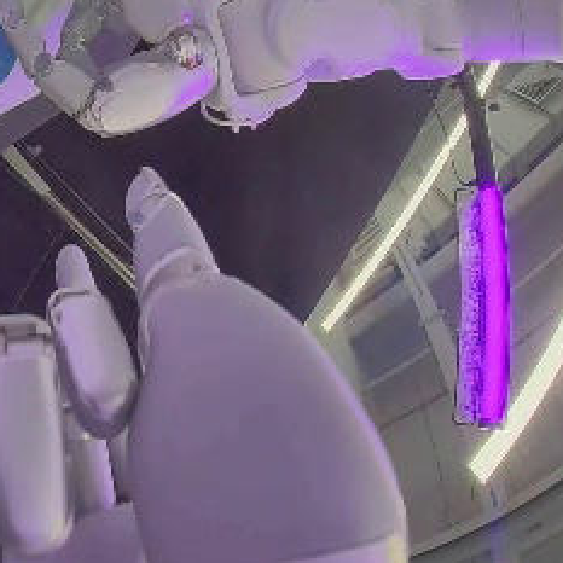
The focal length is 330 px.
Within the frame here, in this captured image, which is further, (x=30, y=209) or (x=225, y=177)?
(x=225, y=177)

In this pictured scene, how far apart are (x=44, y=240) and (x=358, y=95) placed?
107.4 centimetres

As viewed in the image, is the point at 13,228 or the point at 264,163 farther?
the point at 264,163

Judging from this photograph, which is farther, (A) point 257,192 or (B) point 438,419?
(B) point 438,419

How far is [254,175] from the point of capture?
1.03 metres

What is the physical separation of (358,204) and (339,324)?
205.6 cm

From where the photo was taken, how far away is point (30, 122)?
33.6cm

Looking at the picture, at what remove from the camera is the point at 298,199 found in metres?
1.11

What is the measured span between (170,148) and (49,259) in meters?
0.44

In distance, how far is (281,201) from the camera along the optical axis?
1093mm

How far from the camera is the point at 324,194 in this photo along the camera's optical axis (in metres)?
1.15

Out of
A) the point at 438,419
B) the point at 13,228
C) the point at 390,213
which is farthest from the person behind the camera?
the point at 390,213

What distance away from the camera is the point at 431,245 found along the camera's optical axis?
3164 mm

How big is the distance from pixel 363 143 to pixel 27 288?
113.8cm

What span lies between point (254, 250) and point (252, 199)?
14.3 centimetres

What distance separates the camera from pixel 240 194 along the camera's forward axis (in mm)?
1030

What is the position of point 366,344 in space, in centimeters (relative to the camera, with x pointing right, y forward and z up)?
(82.1, 314.8, -46.4)

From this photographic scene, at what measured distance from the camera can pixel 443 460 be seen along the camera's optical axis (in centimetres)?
229.4

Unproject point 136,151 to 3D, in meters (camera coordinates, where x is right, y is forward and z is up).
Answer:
(-0.404, 0.858, 0.314)

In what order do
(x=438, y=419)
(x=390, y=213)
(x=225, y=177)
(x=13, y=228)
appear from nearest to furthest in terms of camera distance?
(x=13, y=228), (x=225, y=177), (x=438, y=419), (x=390, y=213)

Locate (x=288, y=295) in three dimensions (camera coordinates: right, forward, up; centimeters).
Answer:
(2.7, 123.9, -4.3)

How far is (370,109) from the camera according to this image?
1.11 m

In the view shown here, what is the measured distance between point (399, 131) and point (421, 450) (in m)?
2.07
